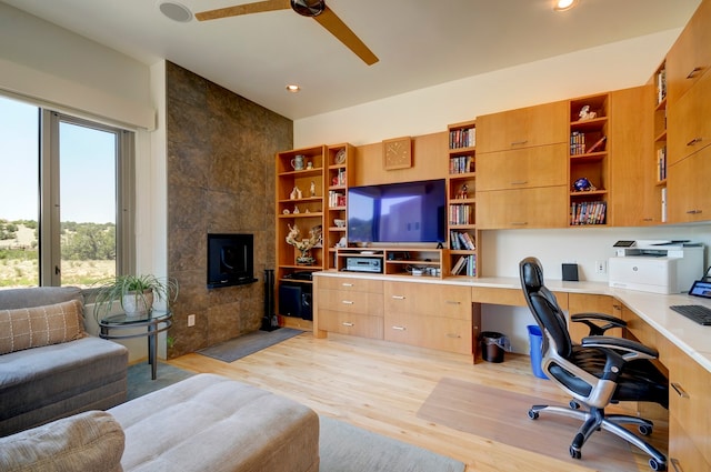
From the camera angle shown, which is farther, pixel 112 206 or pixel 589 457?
pixel 112 206

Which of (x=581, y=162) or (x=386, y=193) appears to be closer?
(x=581, y=162)

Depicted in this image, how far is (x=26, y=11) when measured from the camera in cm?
244

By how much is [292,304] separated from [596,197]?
11.4ft

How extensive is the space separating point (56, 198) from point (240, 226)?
5.41 ft

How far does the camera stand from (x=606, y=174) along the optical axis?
2.68 m

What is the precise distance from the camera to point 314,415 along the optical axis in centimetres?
146

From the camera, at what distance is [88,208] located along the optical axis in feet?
9.49

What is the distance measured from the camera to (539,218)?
2816mm

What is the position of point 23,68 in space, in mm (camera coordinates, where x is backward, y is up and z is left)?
(-2346, 1255, 2480)

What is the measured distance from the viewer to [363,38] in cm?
271

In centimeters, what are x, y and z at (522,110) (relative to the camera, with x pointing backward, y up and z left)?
(-288, 115, -153)

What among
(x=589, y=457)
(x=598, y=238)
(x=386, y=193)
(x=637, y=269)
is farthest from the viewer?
(x=386, y=193)

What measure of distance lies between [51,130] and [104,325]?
1.72m

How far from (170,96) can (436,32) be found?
259 cm

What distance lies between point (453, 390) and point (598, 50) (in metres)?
3.25

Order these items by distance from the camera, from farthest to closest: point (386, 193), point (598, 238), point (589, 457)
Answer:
point (386, 193) > point (598, 238) > point (589, 457)

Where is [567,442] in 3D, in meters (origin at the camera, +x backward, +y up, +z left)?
(-1.83, -1.21, -1.23)

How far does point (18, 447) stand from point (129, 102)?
3223mm

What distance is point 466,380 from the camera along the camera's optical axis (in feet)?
8.63

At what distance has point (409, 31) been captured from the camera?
2.62 m

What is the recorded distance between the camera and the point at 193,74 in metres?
3.32
